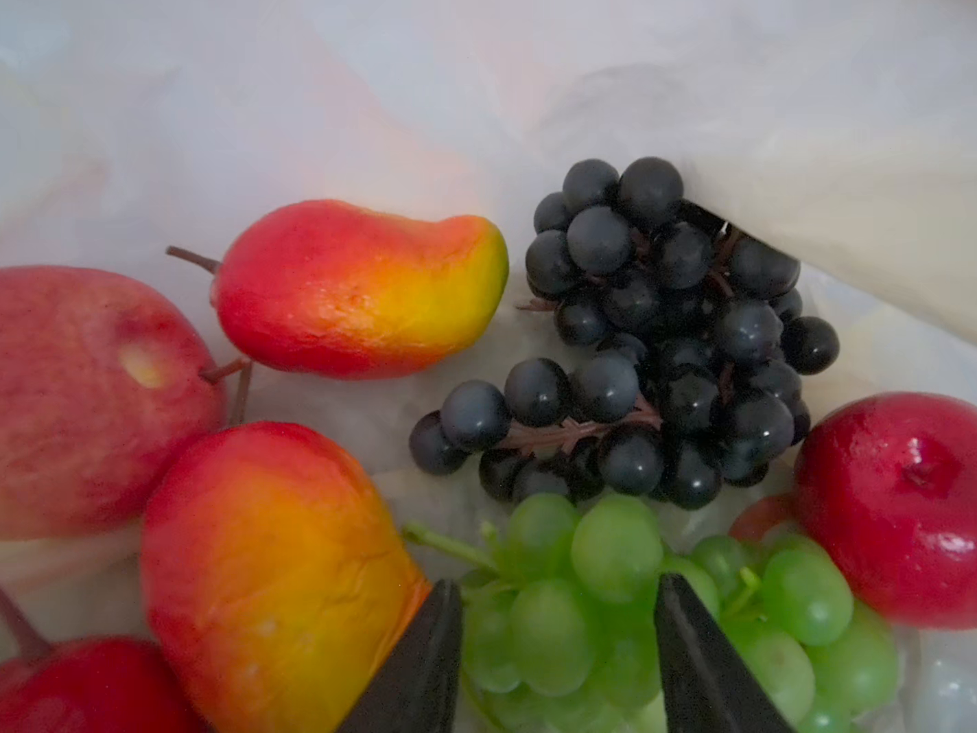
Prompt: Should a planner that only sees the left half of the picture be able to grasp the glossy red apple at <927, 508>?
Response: no

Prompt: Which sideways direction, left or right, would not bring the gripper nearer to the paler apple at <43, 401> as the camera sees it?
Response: right

